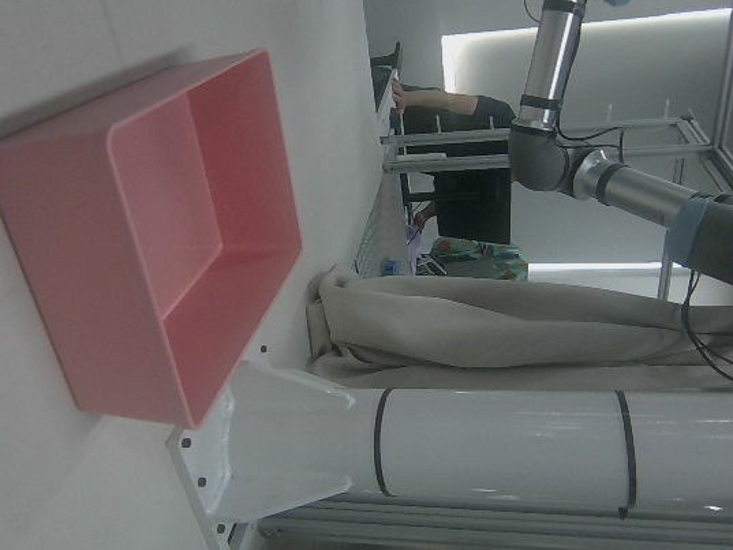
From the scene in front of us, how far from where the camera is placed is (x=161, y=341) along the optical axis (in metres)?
0.45

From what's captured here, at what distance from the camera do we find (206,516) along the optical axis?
2.286 feet

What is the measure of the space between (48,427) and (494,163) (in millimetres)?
1535

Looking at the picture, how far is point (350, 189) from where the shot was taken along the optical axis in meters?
1.45

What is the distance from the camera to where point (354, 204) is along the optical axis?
1.50 meters

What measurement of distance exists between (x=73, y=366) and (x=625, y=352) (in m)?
0.88

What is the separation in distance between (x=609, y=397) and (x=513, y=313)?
0.43m

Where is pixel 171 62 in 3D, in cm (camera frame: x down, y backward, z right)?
(-22.3, -65.1, -20.4)

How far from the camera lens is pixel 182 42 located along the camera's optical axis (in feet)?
2.21

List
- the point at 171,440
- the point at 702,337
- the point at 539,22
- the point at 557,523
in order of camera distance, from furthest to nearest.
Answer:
the point at 539,22
the point at 702,337
the point at 557,523
the point at 171,440

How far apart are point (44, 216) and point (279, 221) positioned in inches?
13.41

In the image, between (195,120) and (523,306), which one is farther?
(523,306)

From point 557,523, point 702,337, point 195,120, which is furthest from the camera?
point 702,337

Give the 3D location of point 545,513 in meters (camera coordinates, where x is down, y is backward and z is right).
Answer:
(0.301, -0.808, 0.226)

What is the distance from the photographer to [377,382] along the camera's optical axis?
108.8cm

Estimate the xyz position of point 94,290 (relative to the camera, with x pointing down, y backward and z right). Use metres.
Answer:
(0.010, -0.435, -0.188)

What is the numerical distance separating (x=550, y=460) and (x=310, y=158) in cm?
69.7

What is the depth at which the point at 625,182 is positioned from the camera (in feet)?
4.14

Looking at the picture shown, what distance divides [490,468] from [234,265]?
36.1 centimetres

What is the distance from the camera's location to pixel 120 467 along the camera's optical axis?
55.9cm

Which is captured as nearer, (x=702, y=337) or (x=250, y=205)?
(x=250, y=205)

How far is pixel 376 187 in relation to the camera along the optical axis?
177.8 centimetres

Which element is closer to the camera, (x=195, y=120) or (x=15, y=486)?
(x=15, y=486)
